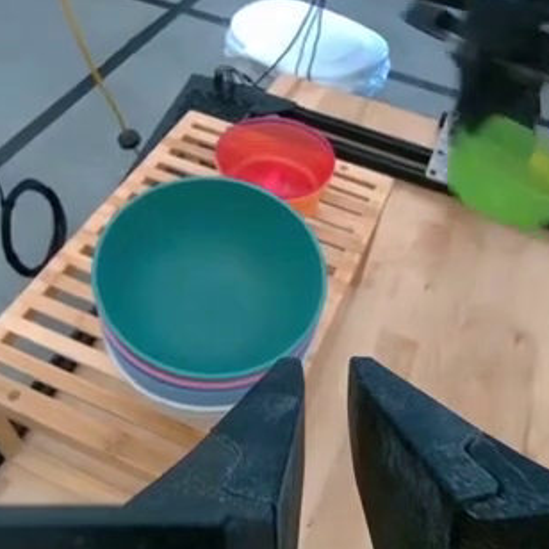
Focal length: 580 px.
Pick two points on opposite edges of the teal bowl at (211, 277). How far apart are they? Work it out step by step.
Physical span ~ 14.9 cm
Opposite edges: (93, 279), (325, 279)
Span in pixels = 325 - 93 = 232 px
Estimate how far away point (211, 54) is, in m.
2.66
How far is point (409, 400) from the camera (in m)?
0.08
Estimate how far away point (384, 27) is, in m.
2.76
